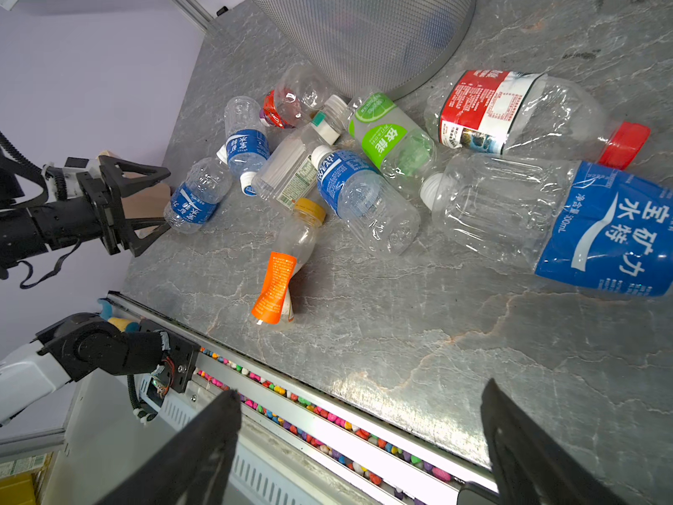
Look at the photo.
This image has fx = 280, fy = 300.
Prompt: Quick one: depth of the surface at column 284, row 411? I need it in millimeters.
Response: approx. 358mm

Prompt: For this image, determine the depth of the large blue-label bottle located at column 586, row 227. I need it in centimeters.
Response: approx. 18.3cm

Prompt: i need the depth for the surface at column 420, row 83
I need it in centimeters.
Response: approx. 33.7cm

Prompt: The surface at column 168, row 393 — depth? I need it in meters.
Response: approx. 0.498m

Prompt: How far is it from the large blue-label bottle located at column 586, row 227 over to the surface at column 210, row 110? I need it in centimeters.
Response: approx. 72.9cm

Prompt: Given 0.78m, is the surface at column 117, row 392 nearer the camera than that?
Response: yep

